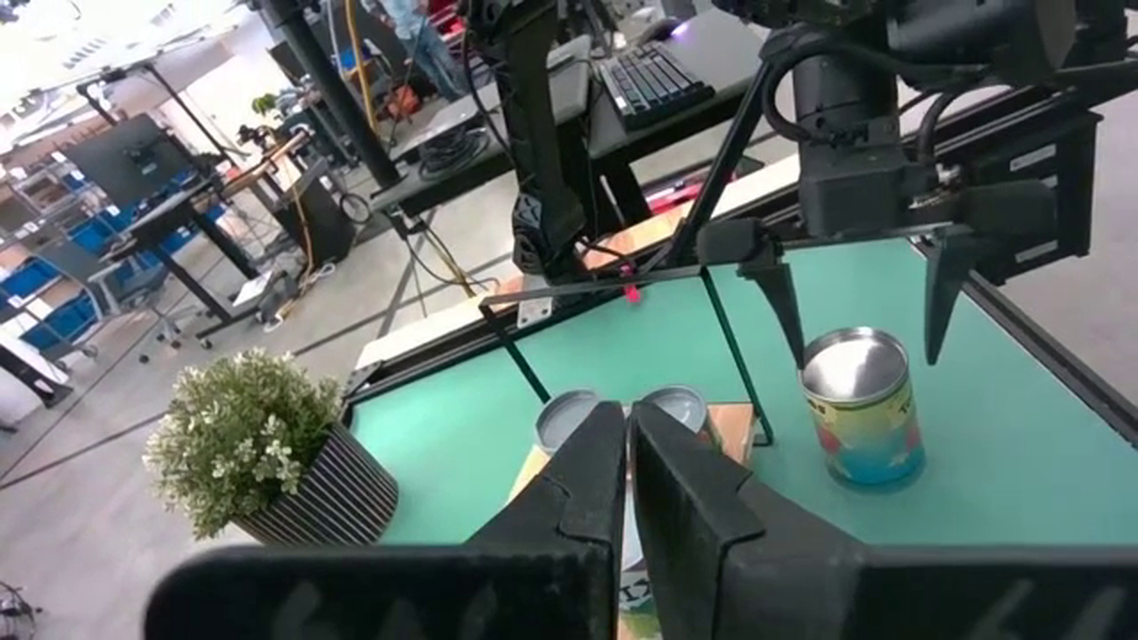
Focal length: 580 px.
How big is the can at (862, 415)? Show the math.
True span ≈ 10.9 cm
Edge pixels: (847, 330), (874, 484)
Apparent span = √((874 - 847)² + (484 - 330)²) = 156 px
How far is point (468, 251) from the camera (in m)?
3.182
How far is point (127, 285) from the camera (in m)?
4.703
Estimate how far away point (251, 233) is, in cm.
466.8
